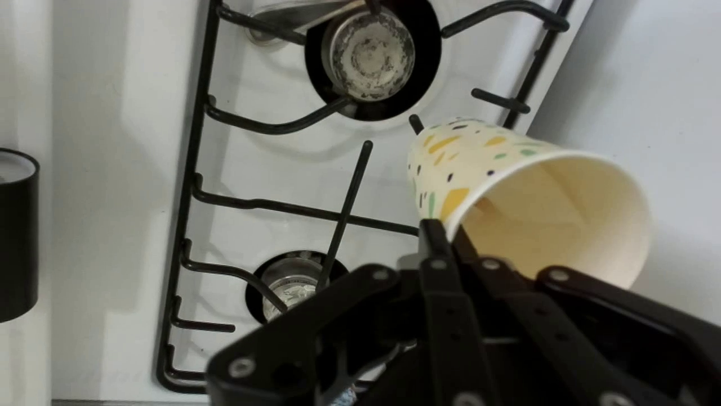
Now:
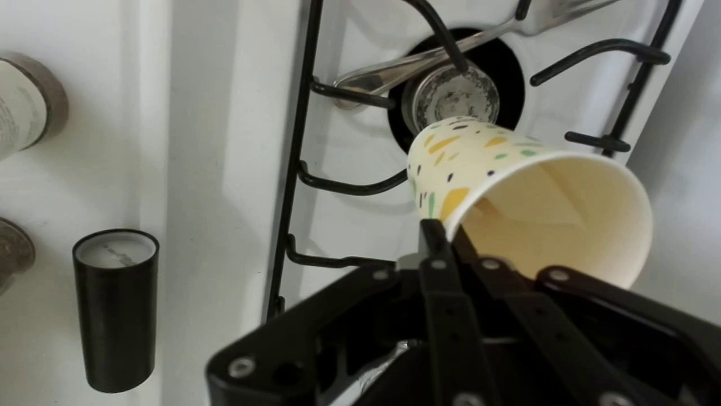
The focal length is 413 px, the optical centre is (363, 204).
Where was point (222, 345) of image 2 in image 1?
[122, 288]
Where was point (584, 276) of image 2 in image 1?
on the gripper
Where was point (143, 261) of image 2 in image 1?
[17, 181]
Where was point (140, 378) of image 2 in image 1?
[19, 311]
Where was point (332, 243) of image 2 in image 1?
[241, 184]
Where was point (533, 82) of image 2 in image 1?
[443, 34]
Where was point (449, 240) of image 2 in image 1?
on the gripper
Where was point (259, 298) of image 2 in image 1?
[163, 240]
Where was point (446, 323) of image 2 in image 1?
on the gripper
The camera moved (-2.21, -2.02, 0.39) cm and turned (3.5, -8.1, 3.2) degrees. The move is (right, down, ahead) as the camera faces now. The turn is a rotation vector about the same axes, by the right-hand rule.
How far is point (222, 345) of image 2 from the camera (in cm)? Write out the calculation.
In image 1: (122, 288)
Lens distortion: small
Corrected for the turn = (122, 288) rotated by (-3.5, 8.1, -3.2) degrees = (197, 319)
Shift in y = 319 - 345 = -26 px
Pixels from centre = 319 - 204 = 115 px
Depth = (focal length * move down - pixels from centre * move ahead) / shift = (413 * (-2.02) - 115 * 0.39) / (-26) = (-834.26 - 44.85) / (-26) = -879.11 / (-26) = 33.8 cm
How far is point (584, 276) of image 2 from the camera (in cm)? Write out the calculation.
In image 1: it moves with the camera, so can't triangulate
Depth: about 12.0 cm
